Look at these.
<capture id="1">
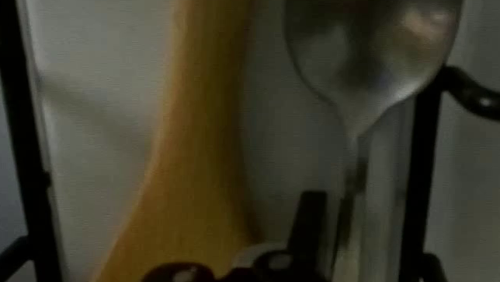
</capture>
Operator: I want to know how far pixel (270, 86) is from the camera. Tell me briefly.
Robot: Maybe 15.9 centimetres.
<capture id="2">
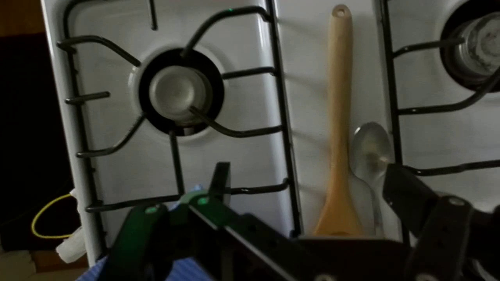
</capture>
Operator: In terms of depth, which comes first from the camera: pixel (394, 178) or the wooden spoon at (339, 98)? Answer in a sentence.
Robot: The closer one is pixel (394, 178).
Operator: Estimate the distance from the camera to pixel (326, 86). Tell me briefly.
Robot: Close to 29.5 centimetres.
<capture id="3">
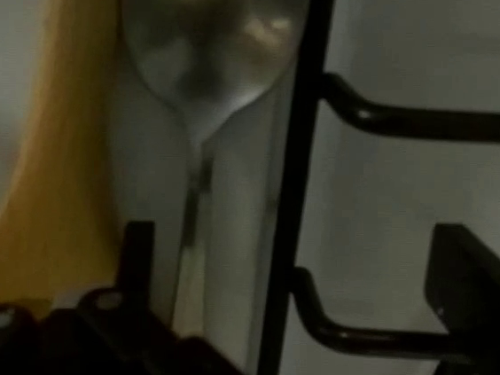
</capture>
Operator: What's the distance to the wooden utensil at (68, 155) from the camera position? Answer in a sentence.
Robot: It's about 16.3 centimetres away.
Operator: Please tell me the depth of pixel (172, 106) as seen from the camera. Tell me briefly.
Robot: Maybe 17.2 centimetres.
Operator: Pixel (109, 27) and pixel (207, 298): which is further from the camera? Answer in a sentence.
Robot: Pixel (207, 298) is the farther one.
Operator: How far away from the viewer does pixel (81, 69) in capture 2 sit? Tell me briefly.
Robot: Estimated at 32.9 centimetres.
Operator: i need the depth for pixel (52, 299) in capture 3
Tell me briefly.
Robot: Estimated at 17.0 centimetres.
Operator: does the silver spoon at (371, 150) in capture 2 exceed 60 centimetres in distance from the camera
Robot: No
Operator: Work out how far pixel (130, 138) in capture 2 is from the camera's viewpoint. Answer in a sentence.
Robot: It's about 33.3 centimetres away.
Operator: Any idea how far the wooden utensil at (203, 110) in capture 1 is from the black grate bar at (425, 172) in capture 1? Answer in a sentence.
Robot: My estimate is 7.0 centimetres.
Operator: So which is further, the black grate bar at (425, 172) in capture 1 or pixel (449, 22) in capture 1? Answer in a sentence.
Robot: It would be the black grate bar at (425, 172) in capture 1.
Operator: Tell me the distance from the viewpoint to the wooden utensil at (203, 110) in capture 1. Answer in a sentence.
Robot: The wooden utensil at (203, 110) in capture 1 sits about 15.2 centimetres away.
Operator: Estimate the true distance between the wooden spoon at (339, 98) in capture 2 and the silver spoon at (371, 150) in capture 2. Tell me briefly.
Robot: Somewhere around 6.2 centimetres.
